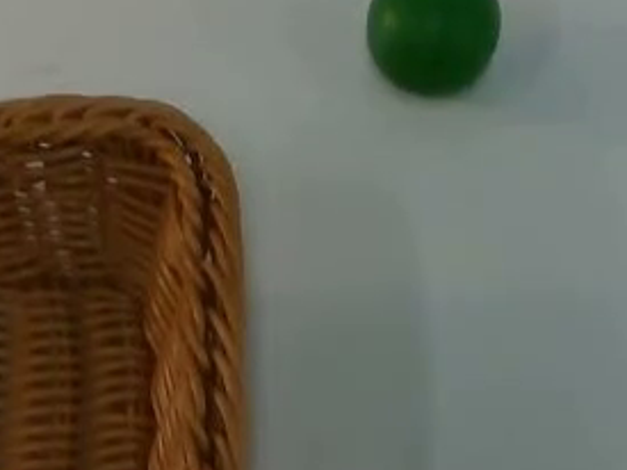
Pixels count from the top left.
<question>Report the depth value at the spot at (587, 377).</question>
<answer>approx. 417 millimetres</answer>
<question>Report the depth value at the spot at (190, 58).</question>
<answer>approx. 484 millimetres</answer>
<question>Report the depth value at the spot at (224, 103).</question>
<answer>approx. 474 millimetres</answer>
<question>Report the depth value at the spot at (169, 74).</question>
<answer>approx. 481 millimetres</answer>
<question>Report the depth value at the spot at (172, 416).</question>
<answer>approx. 369 millimetres</answer>
<question>Report the depth value at the spot at (500, 382).</question>
<answer>approx. 418 millimetres</answer>
<question>How far away does the spot at (304, 208) sit from the point where this was shot?</question>
<answer>approx. 452 millimetres</answer>
